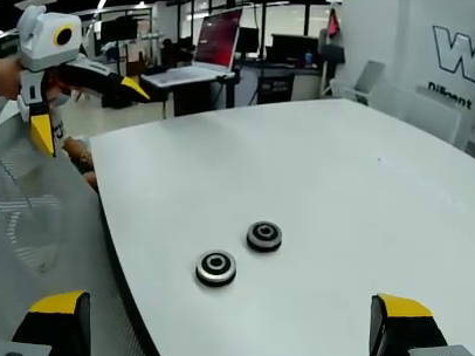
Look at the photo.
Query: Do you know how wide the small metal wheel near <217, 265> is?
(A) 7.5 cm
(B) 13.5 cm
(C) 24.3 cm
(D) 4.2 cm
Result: (D)
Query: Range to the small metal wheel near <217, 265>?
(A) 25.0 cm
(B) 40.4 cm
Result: (A)
